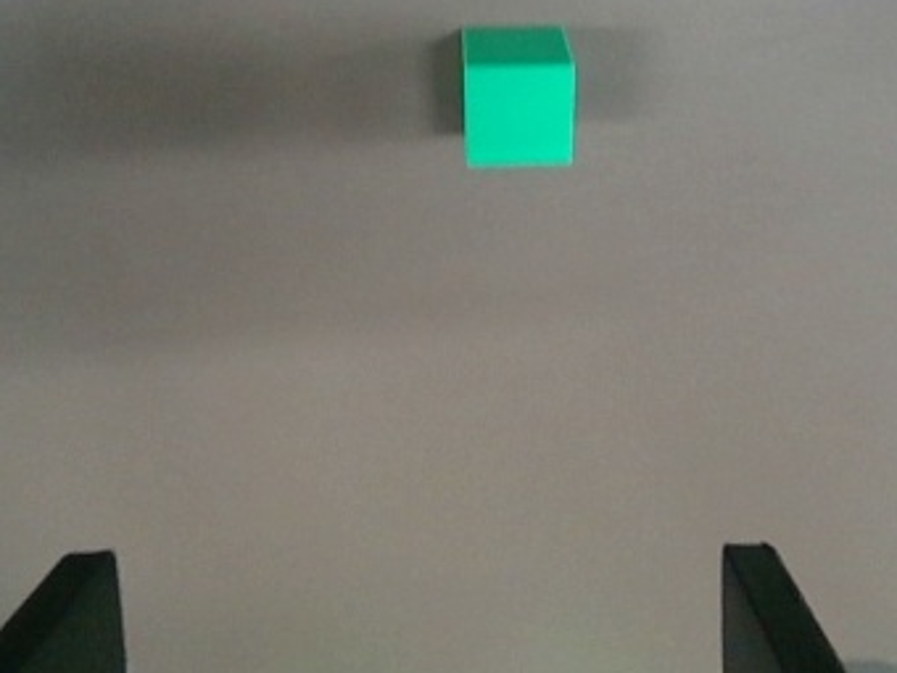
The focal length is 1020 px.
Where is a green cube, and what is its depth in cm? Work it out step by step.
Location: (518, 67)
Opposite edges: (519, 27), (519, 164)
Size in pixels = 164 − 27 = 137 px
Physical size ≈ 4.7 cm
Depth = focal length × physical size / size in pixels = 1020 × 4.7 / 137 = 35.0 cm
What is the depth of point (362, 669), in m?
0.522
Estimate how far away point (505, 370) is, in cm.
42.6
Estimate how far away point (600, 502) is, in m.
0.467
